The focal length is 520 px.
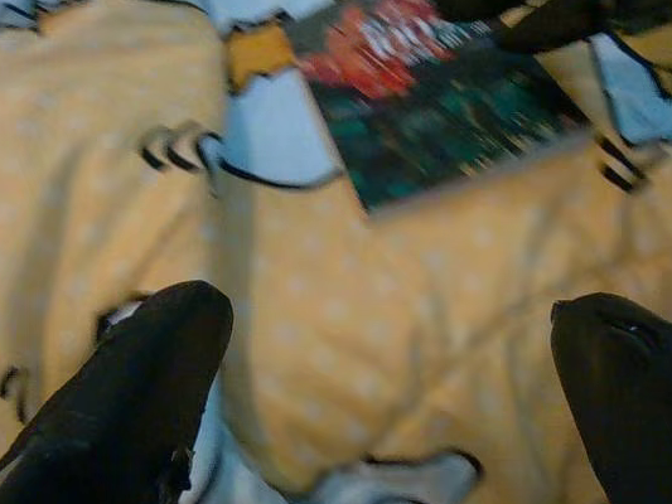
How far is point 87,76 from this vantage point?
331 millimetres

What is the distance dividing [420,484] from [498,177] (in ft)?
0.600

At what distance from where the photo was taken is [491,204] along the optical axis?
0.968 feet

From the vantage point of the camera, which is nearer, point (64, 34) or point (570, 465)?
point (570, 465)

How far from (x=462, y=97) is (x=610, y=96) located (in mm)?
92

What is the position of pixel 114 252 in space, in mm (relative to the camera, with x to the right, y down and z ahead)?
(-113, 1, 263)

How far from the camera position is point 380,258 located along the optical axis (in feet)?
0.941

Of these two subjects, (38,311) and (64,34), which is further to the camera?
(64,34)

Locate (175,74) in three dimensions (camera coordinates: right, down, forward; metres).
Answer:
(-0.105, -0.116, 0.344)

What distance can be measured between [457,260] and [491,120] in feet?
0.323

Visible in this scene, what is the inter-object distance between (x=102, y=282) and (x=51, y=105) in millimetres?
124

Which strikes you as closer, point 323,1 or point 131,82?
point 131,82

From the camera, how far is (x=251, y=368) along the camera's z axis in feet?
0.871

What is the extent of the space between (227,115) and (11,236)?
0.488 ft

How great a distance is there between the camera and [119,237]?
265 millimetres

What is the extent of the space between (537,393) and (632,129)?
170mm

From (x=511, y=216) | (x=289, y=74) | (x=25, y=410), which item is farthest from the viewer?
(x=289, y=74)

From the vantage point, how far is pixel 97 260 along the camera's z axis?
262 millimetres

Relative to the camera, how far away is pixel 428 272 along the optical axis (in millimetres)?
280

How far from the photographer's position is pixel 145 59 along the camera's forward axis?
1.162 feet

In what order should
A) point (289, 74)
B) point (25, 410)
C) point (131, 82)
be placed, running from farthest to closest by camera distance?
point (289, 74), point (131, 82), point (25, 410)

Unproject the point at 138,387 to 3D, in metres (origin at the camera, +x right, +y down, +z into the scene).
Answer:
(-0.026, 0.018, 0.067)

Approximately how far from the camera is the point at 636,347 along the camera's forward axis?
3.04 inches
